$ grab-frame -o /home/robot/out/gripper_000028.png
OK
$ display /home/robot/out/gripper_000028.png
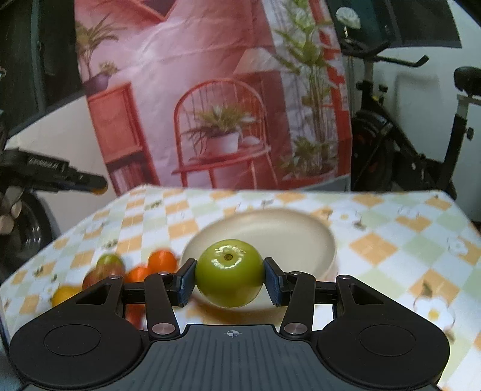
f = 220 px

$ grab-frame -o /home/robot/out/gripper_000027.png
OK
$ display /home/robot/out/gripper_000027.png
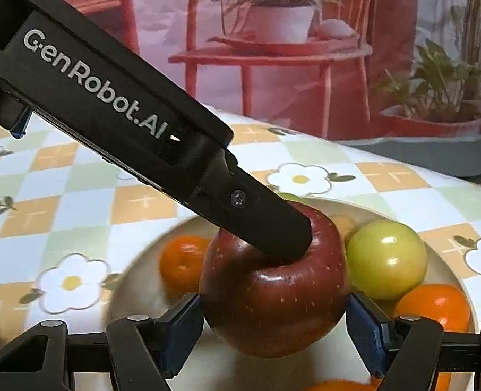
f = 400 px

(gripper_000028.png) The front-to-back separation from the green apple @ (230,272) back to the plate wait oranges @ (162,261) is seventeen centimetres.
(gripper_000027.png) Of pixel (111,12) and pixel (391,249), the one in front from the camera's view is pixel (391,249).
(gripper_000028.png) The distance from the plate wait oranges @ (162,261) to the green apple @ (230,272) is nineteen centimetres.
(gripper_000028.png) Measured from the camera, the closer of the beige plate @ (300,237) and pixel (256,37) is the beige plate @ (300,237).
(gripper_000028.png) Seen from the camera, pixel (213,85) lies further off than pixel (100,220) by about thirty centimetres.
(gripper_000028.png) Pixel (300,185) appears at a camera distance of one hundred fourteen centimetres.
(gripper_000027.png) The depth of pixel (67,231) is thirty centimetres.
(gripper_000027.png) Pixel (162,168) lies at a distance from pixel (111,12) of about eighty-two centimetres.
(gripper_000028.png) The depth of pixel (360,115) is one hundred three centimetres.
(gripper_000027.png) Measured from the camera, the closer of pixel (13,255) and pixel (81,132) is pixel (81,132).
